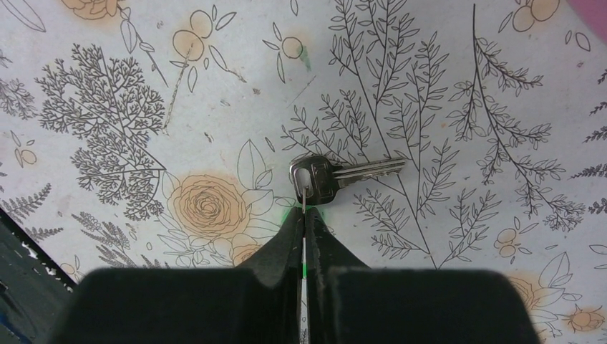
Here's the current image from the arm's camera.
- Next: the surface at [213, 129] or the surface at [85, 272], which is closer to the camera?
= surface at [213, 129]
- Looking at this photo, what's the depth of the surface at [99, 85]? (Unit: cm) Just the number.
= 13.3
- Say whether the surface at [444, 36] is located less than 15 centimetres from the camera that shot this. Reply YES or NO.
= YES.
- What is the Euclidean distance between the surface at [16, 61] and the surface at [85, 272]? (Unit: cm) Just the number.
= 12.0
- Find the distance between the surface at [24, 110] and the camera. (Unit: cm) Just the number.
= 14.0
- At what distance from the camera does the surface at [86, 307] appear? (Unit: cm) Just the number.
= 3.1
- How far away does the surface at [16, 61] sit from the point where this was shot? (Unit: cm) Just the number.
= 13.0
